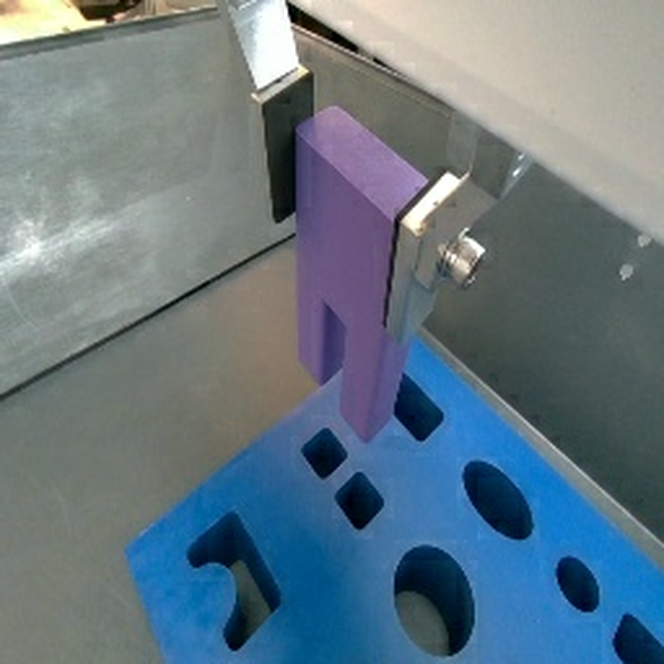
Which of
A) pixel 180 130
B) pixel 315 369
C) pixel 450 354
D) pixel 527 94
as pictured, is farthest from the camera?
pixel 180 130

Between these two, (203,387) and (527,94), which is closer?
(527,94)

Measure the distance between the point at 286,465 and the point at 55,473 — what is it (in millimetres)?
182

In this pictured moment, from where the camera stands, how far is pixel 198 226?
16.69 inches

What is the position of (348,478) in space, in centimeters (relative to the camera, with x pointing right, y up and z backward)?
(1.5, -6.8, -25.1)

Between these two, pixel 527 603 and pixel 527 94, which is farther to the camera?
pixel 527 603

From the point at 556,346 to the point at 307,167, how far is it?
266 mm

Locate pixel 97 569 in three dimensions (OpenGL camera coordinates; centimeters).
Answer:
(-14.8, -11.7, -26.2)

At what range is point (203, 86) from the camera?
0.443m

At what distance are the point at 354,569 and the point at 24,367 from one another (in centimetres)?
30.3

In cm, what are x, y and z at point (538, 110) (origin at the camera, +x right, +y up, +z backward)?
(3.5, 2.7, -6.6)

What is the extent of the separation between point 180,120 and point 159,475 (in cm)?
28.0

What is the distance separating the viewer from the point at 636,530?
0.295 meters

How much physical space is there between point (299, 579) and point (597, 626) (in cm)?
15.7

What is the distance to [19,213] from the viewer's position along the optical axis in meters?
0.347

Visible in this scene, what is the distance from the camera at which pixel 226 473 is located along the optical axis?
24.9cm

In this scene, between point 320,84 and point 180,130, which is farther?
point 320,84

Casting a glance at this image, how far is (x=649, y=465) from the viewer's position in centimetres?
28.9

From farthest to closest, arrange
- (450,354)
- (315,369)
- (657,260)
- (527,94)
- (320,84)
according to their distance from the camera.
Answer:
(320,84), (450,354), (657,260), (315,369), (527,94)

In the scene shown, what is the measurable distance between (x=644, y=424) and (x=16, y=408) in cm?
48.3

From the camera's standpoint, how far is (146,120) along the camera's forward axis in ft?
1.340

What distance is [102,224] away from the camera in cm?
37.8

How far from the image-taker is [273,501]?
24.0cm
